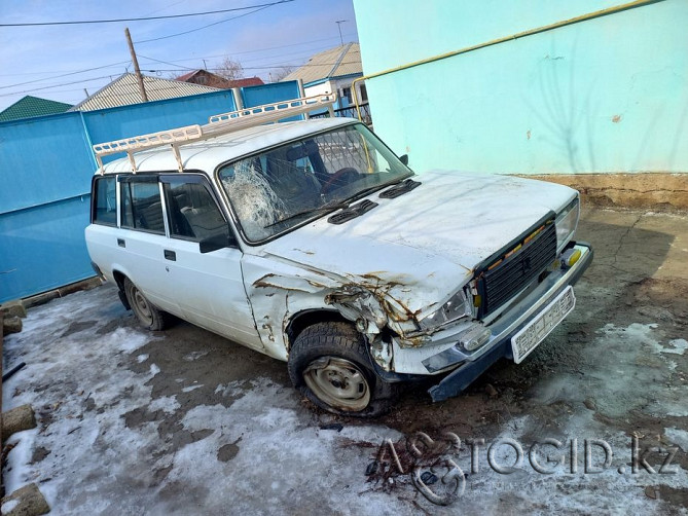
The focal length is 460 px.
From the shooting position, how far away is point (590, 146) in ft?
19.4

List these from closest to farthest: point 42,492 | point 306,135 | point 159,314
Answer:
1. point 42,492
2. point 306,135
3. point 159,314

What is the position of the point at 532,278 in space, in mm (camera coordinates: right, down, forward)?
(1153, 123, 2821)

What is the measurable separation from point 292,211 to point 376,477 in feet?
5.83

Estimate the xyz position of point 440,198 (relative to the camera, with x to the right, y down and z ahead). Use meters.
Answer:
(0.69, -0.42, 3.30)

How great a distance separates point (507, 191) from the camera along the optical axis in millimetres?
3307

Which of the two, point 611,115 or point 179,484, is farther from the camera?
point 611,115

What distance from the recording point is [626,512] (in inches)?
80.3

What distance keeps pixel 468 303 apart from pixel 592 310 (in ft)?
6.05

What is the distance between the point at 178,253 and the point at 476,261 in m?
2.33

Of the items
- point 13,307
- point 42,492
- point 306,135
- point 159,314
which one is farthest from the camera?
point 13,307

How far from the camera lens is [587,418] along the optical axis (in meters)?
2.60

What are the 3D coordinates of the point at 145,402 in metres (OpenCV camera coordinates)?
(-1.63, 1.19, 3.79)

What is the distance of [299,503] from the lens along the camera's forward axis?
97.2 inches

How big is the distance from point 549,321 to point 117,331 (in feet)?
15.4

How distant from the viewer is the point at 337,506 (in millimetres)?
2393

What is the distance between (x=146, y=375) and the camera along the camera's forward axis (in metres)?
4.23

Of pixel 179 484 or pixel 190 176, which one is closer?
pixel 179 484

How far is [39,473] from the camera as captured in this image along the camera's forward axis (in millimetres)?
3145

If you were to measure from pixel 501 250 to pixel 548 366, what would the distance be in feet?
3.62

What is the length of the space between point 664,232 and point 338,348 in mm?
4076

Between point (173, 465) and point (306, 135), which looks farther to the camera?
point (306, 135)

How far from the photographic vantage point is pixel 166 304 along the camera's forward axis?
4326 millimetres
